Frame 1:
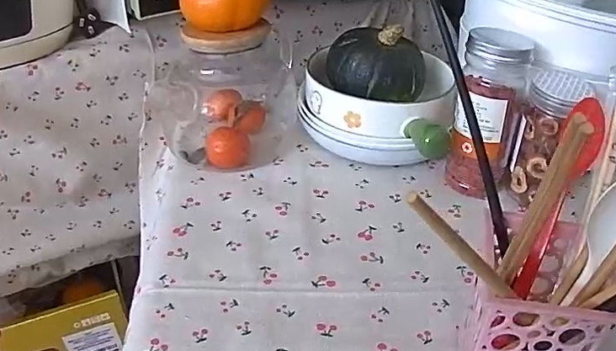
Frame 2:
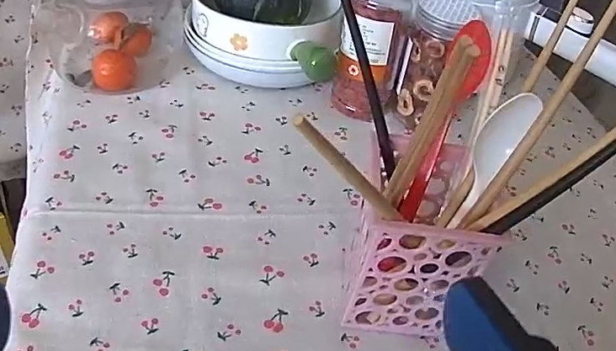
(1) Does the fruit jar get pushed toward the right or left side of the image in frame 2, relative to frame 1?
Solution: left
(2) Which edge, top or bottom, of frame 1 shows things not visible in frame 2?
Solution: top
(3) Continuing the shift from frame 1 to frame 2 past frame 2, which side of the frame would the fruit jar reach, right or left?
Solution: left
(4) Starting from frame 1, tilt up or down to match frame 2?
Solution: down
